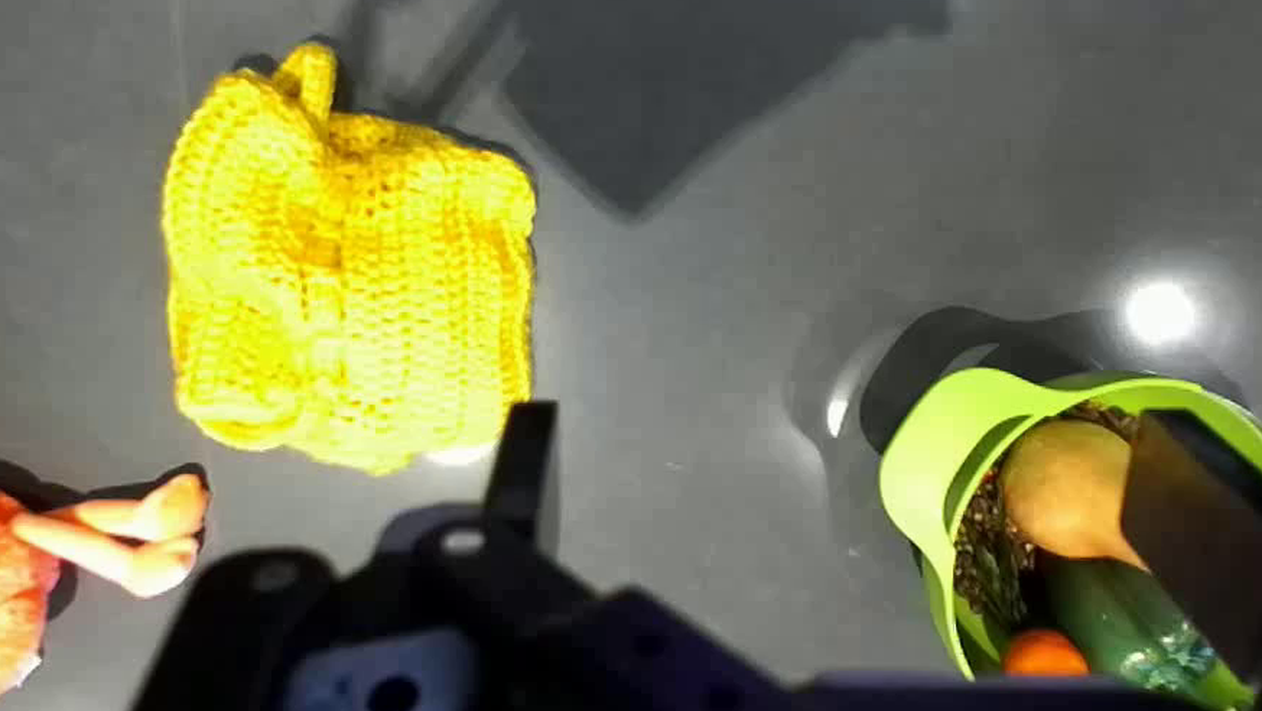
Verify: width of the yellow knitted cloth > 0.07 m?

yes

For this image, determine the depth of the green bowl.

around 0.470 m

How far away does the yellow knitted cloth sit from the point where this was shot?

around 0.473 m

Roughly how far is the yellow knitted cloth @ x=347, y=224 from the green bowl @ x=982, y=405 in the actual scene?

around 0.294 m

